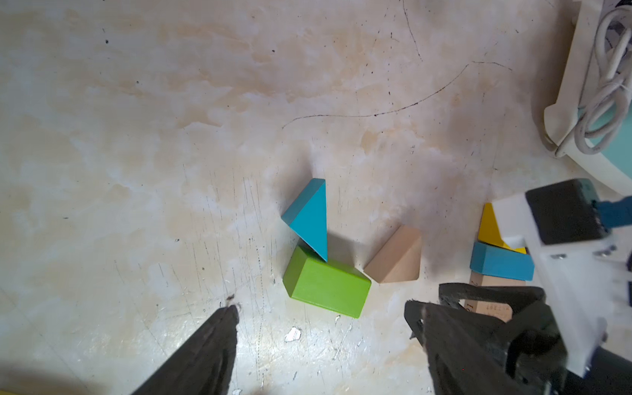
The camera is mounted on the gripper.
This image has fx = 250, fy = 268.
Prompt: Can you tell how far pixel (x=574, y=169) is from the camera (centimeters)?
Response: 33.7 cm

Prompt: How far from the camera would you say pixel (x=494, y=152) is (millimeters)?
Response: 280 mm

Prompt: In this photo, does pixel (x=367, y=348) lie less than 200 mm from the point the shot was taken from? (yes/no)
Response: no

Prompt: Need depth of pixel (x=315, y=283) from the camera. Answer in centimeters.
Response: 18.7 cm

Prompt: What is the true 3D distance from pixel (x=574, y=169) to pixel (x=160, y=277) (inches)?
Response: 19.6 in

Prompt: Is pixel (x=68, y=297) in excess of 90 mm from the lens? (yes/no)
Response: yes

